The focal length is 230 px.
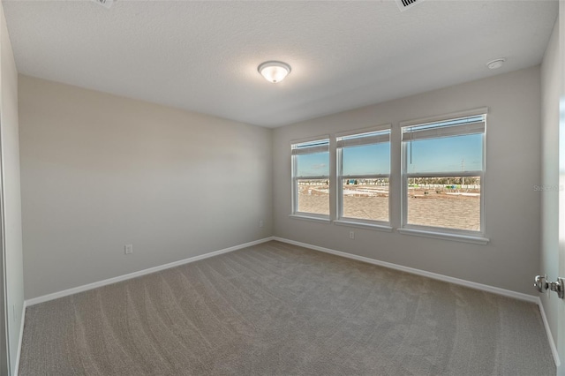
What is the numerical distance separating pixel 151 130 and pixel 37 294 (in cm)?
238

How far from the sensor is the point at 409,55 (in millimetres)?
2254

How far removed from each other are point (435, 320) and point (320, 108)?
3.21 m

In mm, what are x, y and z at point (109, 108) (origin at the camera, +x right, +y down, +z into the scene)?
(-2317, -1073, 3092)

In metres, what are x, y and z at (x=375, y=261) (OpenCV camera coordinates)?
(1.49, 1.18, 3.67)

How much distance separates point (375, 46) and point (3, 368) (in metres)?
3.47

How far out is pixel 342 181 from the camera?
4234 millimetres

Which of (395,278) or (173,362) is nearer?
(173,362)

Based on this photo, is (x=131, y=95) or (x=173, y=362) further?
(x=131, y=95)

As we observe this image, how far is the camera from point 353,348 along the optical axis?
1.86m

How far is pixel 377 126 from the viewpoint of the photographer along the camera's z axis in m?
3.65

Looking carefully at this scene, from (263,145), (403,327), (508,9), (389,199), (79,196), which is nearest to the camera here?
(508,9)

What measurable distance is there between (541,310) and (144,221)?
15.7 feet

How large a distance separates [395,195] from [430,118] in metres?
1.15

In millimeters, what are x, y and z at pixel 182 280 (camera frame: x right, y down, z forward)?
(-1367, 1259, 3143)

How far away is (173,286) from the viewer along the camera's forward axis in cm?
296

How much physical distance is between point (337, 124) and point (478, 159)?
2087 millimetres

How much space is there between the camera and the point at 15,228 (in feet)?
6.50

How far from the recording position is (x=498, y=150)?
2701 millimetres

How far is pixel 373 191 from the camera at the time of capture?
3832 mm

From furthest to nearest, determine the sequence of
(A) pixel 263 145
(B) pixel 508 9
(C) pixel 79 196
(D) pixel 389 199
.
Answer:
(A) pixel 263 145 → (D) pixel 389 199 → (C) pixel 79 196 → (B) pixel 508 9

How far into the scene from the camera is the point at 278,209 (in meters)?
5.20

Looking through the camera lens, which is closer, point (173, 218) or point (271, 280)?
point (271, 280)
